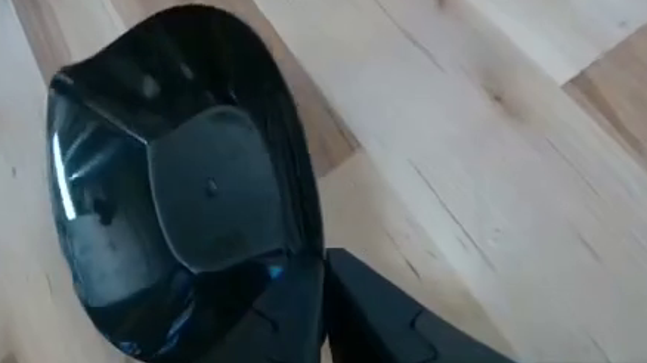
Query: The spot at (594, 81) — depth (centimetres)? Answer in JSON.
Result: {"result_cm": 11.2}
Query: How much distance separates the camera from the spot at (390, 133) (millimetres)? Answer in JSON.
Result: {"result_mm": 127}
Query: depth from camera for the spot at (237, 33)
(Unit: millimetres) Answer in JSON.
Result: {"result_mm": 129}
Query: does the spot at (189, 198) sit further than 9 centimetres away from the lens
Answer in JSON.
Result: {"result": true}
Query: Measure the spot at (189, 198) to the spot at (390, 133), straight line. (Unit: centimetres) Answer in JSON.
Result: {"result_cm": 5.8}
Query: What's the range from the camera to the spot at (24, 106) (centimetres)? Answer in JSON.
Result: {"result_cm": 19.0}
